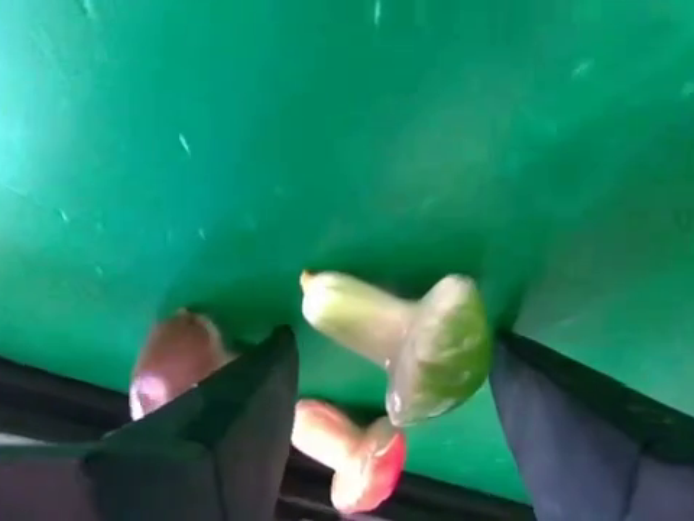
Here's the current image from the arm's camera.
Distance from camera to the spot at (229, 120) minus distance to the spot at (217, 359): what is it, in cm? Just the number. -3.4
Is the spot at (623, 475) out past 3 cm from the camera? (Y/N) Y.
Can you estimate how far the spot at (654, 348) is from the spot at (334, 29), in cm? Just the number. 10.2
